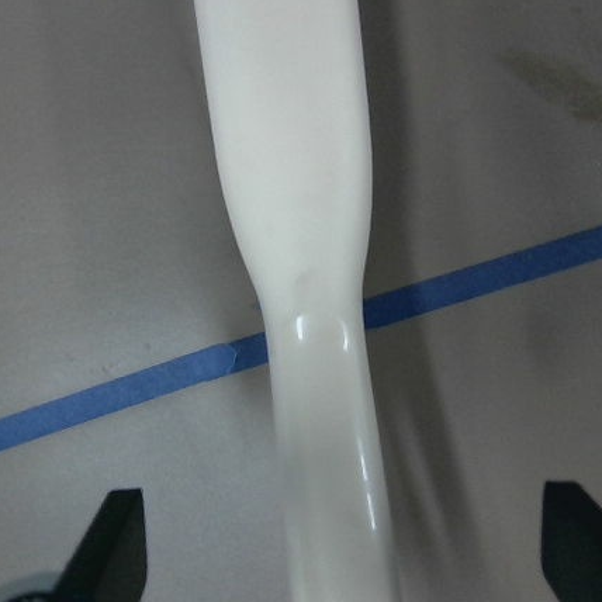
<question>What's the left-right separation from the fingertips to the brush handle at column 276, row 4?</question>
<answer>left: 0.015m</answer>
